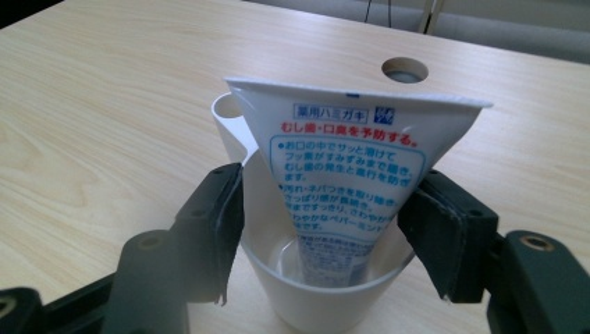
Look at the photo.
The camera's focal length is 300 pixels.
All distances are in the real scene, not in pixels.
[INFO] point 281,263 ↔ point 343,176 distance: 0.13 m
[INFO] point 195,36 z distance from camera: 0.40 m
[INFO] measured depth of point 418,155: 0.07 m
